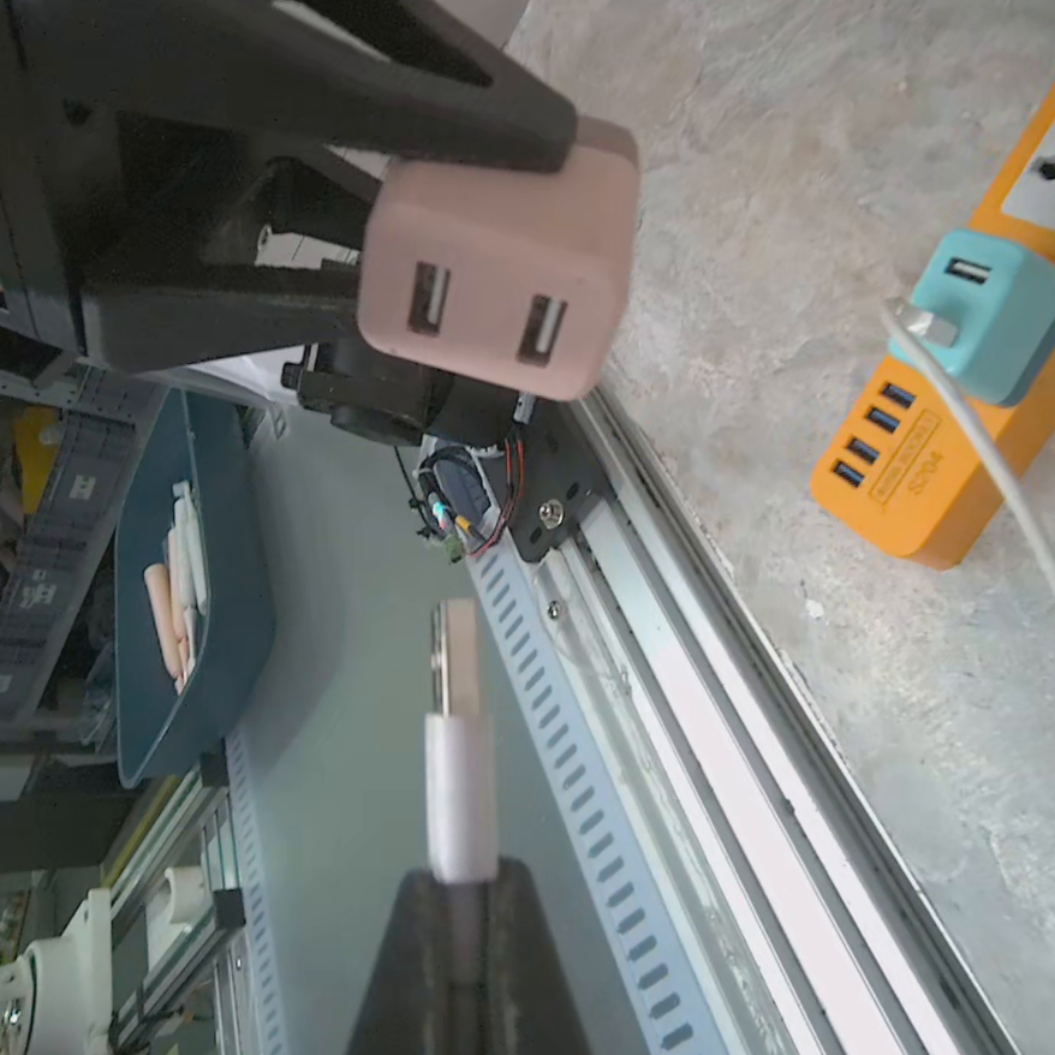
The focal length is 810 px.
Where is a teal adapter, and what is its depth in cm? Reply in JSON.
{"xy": [995, 302], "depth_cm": 23.3}
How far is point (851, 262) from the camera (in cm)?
35.2
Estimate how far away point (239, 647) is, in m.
0.704
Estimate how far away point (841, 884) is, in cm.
31.1
